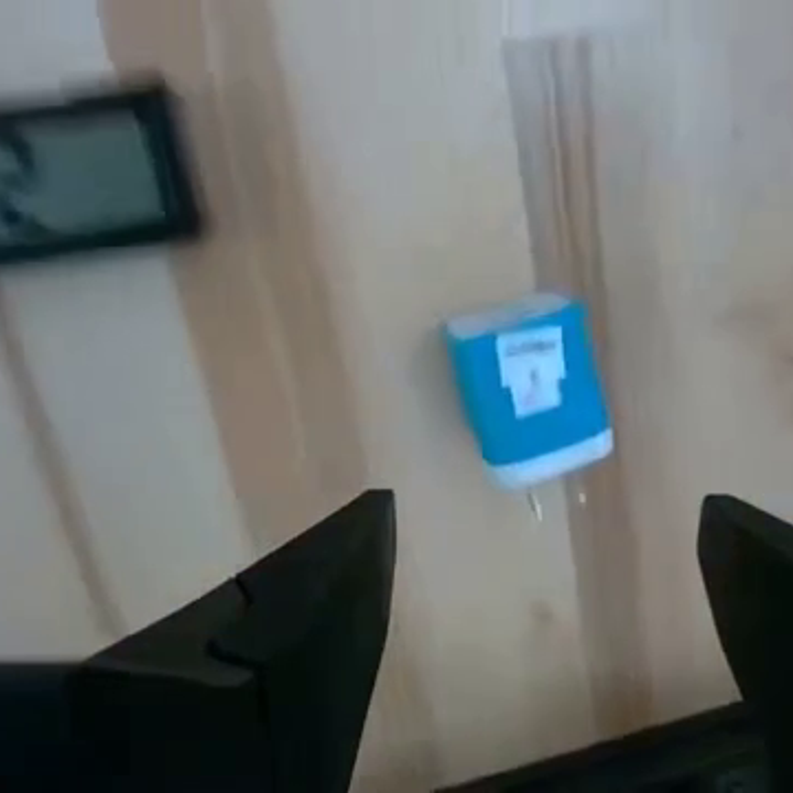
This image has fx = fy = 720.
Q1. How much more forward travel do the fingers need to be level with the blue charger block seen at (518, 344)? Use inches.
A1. 2.5 inches ahead.

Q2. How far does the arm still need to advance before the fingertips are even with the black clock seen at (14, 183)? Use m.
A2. 0.063 meters or so.

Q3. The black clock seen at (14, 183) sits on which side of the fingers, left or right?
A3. Left, I think.

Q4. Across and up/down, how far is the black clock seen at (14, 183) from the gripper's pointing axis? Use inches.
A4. Move the gripper 4.4 inches to the left and 1.8 inches up.

